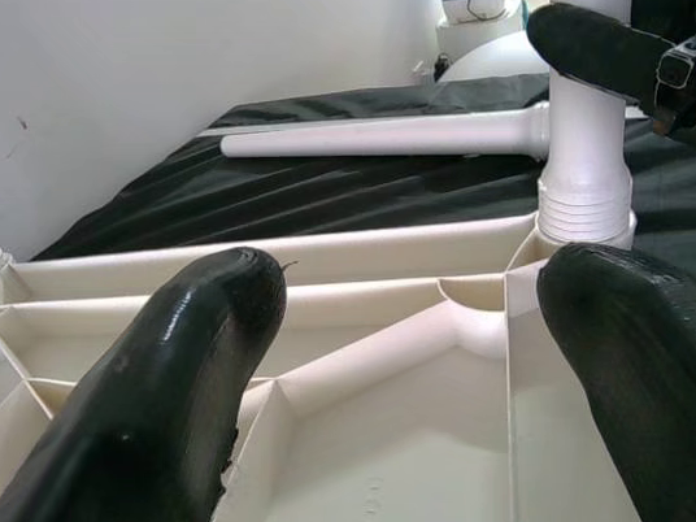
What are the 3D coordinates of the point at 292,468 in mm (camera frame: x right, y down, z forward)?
(-28, 106, 270)

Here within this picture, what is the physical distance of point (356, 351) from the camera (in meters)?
0.295

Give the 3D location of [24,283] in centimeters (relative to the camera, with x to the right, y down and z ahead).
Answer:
(-30.3, 2.1, 49.4)

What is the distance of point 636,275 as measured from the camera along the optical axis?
0.075 meters

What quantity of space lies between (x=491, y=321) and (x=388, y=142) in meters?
0.309

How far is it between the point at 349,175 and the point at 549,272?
47.4cm

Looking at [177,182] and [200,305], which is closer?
[200,305]

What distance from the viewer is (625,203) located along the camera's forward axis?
298 mm

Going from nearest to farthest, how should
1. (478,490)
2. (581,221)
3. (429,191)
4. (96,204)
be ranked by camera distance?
1. (478,490)
2. (581,221)
3. (429,191)
4. (96,204)

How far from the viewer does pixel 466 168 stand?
49.6cm

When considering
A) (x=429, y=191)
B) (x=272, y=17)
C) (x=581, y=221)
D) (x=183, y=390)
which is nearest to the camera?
(x=183, y=390)

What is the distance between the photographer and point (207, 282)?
0.268 feet

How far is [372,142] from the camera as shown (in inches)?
21.67

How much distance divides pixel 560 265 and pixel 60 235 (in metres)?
0.624

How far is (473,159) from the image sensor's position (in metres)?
0.506

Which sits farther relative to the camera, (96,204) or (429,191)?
(96,204)

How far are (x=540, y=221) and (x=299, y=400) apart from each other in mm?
179

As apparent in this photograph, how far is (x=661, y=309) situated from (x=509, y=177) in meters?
0.417

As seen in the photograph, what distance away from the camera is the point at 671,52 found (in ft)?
0.590

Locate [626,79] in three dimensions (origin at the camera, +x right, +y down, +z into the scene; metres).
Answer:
(0.110, -0.071, 0.197)

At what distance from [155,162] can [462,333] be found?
0.573 metres

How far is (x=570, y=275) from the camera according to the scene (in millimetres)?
89

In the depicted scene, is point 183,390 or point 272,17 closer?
point 183,390
